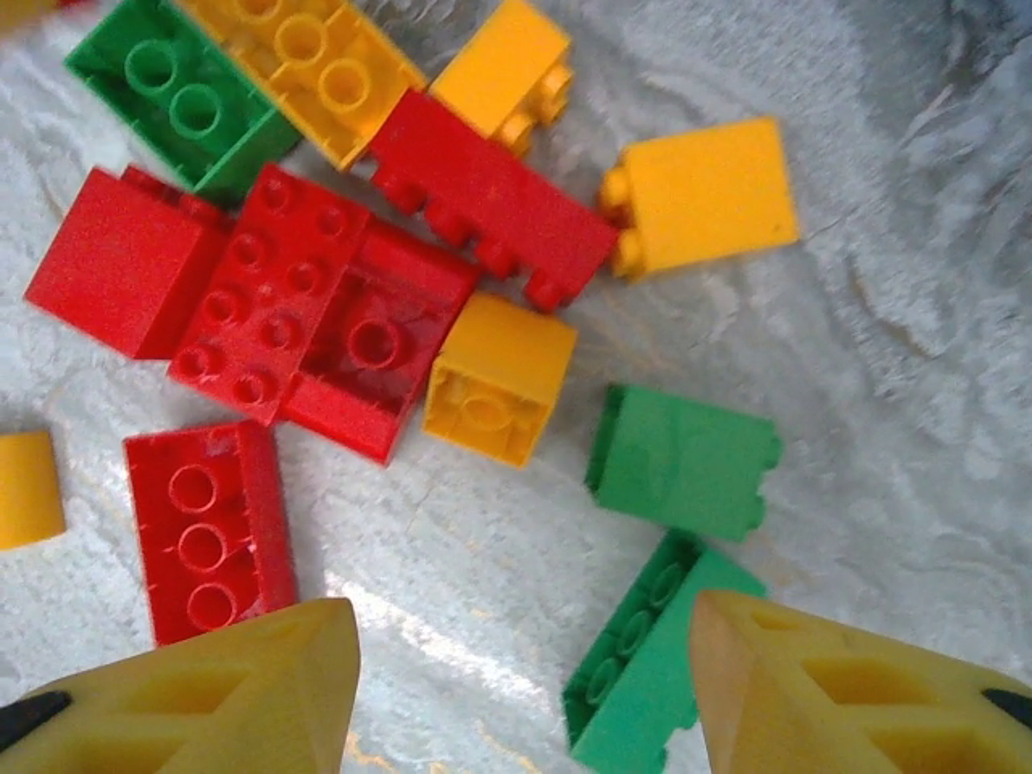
If the camera were level and pointing due south, would the red lego seen at (x=205, y=482) be toward the east or west?
1: east
2: west
=> 1
After a left-right flip of the image, is the red lego seen at (x=205, y=482) to the left or right of the yellow brick seen at (x=507, y=81)?
1: right
2: left
=> 1
Cropping away the upper part of the picture bit by bit, which of the yellow brick seen at (x=507, y=81) or the red lego seen at (x=205, y=482) is the last to remain?
1: the red lego
2: the yellow brick
=> 1
